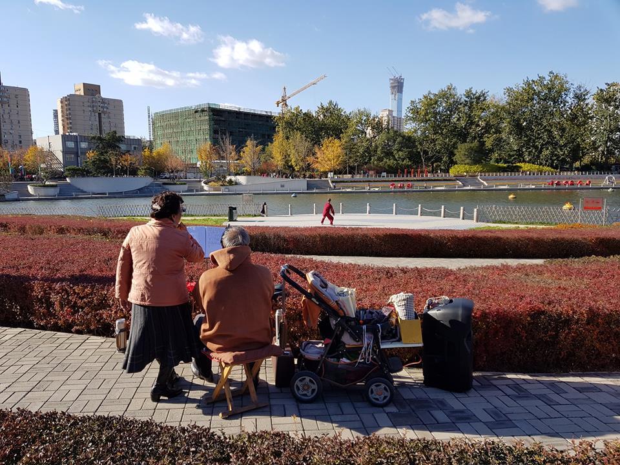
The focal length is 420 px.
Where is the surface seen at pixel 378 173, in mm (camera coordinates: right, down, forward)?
(11537, -10006, 71688)

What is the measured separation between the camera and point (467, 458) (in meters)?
2.34

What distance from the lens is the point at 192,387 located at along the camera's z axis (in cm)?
405

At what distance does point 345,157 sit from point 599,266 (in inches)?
2613

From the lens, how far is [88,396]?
382cm

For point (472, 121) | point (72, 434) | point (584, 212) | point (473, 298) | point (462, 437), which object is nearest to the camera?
point (72, 434)

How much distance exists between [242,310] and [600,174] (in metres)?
77.1

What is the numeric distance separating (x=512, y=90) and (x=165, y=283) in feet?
258

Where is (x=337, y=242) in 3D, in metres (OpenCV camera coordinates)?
(0.82, 0.30, 12.62)

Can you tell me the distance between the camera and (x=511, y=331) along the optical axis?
4.36m

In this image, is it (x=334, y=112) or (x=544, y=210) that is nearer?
(x=544, y=210)

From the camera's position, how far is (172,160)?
76.2m

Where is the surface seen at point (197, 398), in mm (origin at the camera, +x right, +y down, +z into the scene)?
(-1012, 1501, 3822)

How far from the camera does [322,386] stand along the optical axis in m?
3.78

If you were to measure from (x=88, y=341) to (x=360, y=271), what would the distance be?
12.4 feet

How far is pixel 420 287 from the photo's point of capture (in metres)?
5.34

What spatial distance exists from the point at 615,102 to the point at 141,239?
7965cm

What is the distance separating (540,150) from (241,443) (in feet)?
252

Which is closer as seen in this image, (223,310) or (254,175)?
(223,310)

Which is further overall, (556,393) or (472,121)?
(472,121)

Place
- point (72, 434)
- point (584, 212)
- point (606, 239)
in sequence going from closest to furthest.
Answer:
point (72, 434) → point (606, 239) → point (584, 212)

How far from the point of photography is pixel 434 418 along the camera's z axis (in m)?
3.49

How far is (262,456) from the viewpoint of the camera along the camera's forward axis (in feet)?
7.83
